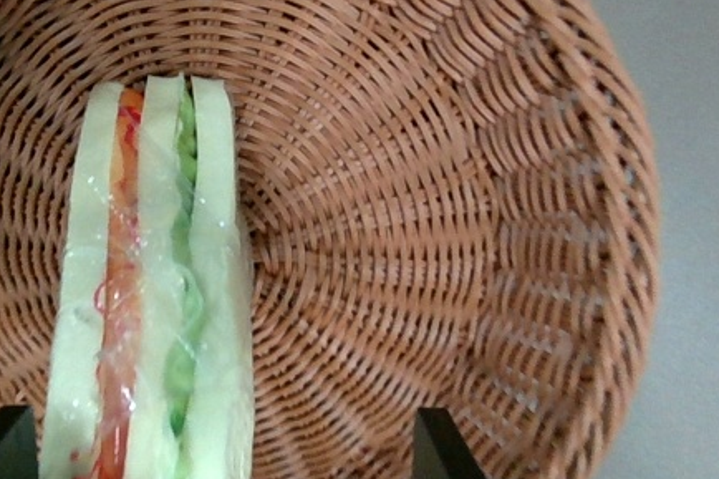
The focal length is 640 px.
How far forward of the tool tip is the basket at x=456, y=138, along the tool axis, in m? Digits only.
0.081
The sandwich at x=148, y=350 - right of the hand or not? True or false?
False.
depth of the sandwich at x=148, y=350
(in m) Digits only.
0.164
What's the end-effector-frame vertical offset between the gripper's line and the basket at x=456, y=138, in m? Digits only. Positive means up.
+0.066
